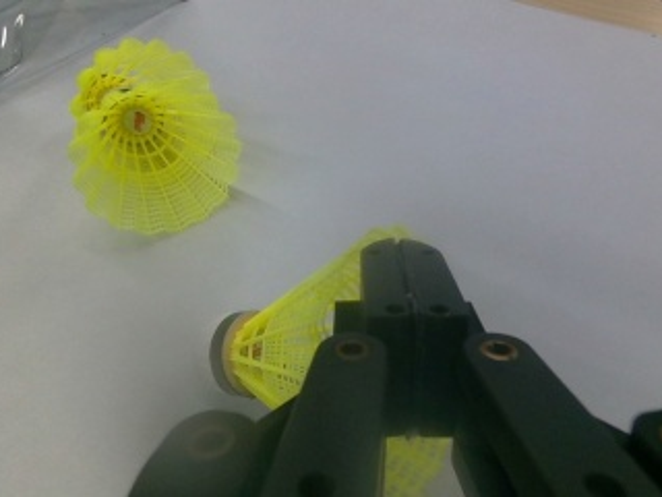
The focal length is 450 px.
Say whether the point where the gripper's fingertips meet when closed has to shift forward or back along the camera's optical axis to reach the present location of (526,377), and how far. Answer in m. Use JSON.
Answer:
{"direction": "back", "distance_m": 0.046}

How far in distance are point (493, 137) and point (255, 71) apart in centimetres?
15.0

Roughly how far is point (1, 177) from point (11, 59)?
0.121 metres

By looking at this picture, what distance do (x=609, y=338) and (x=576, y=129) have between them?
0.119 metres

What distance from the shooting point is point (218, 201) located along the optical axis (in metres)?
0.209

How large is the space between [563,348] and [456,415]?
0.093 m

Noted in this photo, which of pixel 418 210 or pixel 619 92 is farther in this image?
pixel 619 92

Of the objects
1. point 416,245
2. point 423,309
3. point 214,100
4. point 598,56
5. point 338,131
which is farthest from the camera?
point 598,56

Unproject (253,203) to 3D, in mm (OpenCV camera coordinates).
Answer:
(-35, -21, 211)

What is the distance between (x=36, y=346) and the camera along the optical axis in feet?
0.571

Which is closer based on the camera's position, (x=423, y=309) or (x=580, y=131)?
(x=423, y=309)

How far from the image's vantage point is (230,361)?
5.37 inches

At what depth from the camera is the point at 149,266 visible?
7.64 inches

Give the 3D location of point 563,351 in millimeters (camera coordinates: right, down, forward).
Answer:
(82, 36, 154)

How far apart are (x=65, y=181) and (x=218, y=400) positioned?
15.0cm

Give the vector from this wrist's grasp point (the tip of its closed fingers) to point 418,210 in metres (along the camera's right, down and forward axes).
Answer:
(0.024, -0.023, 0.088)

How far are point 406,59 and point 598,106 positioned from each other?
11.4 centimetres

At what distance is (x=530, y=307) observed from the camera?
0.165m

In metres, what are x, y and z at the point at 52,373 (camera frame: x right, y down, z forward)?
(-0.100, 0.045, 0.167)

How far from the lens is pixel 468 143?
0.731 ft

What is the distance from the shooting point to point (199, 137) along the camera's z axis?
0.696ft

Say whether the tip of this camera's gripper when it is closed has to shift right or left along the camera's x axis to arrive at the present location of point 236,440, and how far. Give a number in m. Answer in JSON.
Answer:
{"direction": "left", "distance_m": 0.028}

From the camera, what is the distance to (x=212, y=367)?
0.158 m

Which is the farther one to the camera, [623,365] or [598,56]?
[598,56]

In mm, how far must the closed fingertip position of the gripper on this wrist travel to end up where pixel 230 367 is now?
61

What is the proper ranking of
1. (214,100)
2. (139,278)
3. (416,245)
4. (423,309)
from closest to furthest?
1. (423,309)
2. (416,245)
3. (139,278)
4. (214,100)

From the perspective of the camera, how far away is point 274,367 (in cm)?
12.3
